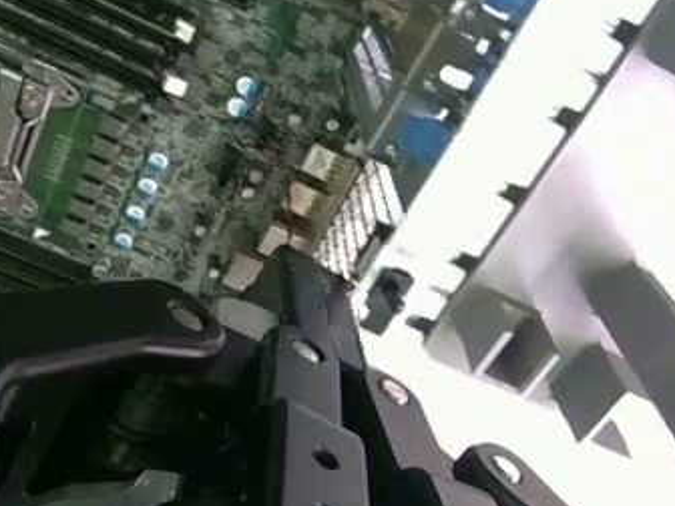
- the point at column 226, row 406 depth from viewpoint: 11 cm
- the point at column 376, row 95 distance from viewpoint: 25 cm
- which nearer the point at column 358, row 306 or the point at column 226, row 199: the point at column 358, row 306
- farther one between the point at column 234, row 486 and the point at column 440, row 258: the point at column 440, row 258
